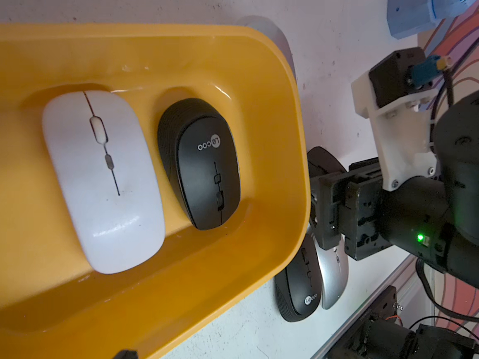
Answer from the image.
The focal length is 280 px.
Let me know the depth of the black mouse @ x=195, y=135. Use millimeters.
~199mm.
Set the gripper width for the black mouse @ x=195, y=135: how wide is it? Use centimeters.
~5.7cm.
